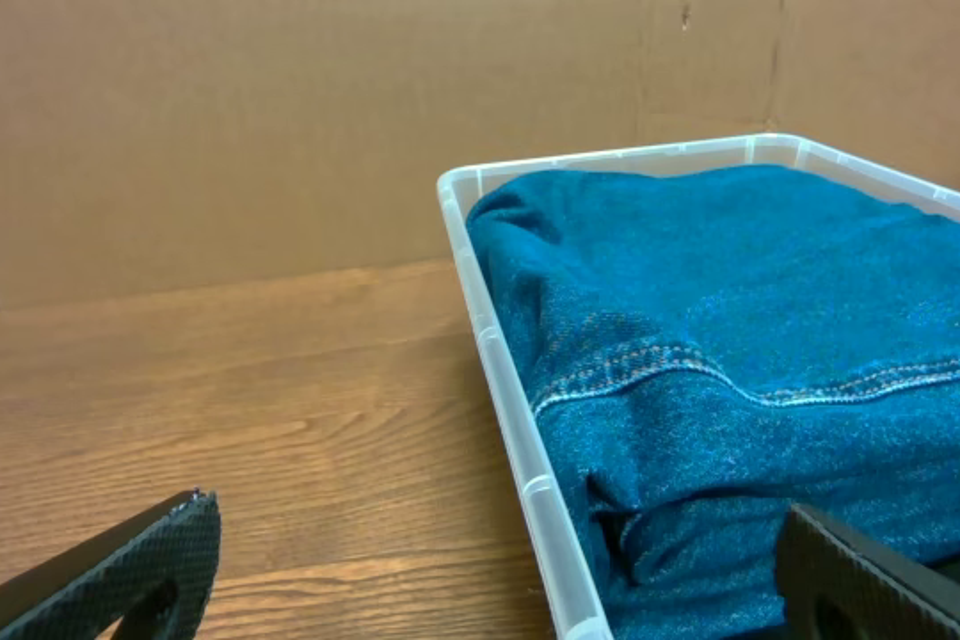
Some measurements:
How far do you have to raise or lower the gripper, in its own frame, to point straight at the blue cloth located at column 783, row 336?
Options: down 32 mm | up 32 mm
down 32 mm
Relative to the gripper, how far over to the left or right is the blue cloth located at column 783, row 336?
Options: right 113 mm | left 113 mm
right 113 mm
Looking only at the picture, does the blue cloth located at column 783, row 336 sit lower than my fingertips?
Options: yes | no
no
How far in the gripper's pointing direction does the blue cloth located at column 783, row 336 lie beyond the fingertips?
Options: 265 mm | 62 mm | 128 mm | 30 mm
128 mm
